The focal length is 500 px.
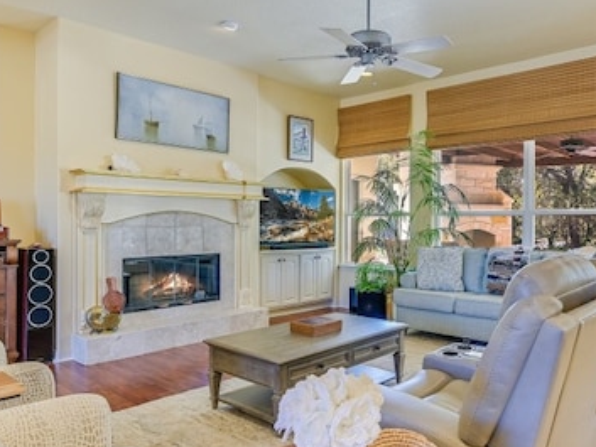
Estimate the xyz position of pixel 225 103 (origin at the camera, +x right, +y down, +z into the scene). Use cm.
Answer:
(-77, -135, 583)

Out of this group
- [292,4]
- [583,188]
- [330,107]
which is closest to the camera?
[292,4]

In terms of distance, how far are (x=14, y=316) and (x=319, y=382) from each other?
4.16 m

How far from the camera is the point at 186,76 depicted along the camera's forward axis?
18.2 ft

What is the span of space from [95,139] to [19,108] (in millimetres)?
756

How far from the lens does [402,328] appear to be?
11.8 feet

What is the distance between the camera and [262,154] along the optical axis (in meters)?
6.29

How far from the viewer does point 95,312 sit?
476 centimetres

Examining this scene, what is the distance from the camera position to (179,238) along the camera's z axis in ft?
17.8

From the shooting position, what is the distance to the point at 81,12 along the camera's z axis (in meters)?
4.57

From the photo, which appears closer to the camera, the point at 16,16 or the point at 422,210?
the point at 16,16

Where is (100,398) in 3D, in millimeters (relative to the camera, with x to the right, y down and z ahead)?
(-735, 671, 2052)

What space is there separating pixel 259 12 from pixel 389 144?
2744 millimetres

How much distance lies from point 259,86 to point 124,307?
2976 mm

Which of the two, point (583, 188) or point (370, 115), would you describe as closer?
point (583, 188)

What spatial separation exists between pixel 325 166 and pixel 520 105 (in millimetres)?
2810

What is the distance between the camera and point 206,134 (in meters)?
5.69

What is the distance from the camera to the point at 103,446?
2006mm

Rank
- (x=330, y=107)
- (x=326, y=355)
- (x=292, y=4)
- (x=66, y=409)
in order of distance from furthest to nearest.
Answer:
(x=330, y=107)
(x=292, y=4)
(x=326, y=355)
(x=66, y=409)

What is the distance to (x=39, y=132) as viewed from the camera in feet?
16.6

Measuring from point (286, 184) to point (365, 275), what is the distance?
7.00 feet

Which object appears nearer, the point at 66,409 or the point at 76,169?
the point at 66,409

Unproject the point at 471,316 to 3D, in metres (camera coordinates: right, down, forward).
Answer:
(1.65, 0.87, 4.54)
